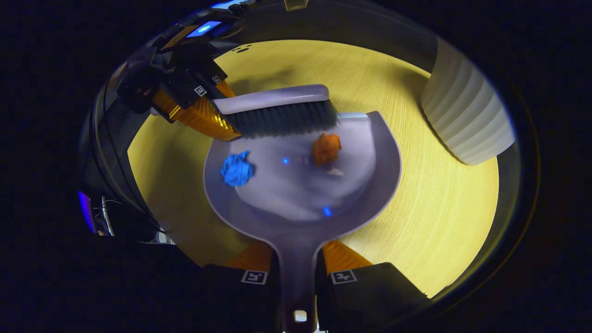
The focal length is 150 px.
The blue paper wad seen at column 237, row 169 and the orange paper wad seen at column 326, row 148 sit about 4 in from each other.
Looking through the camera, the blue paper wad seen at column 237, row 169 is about 6 in away.
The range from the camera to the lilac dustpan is 6 in.
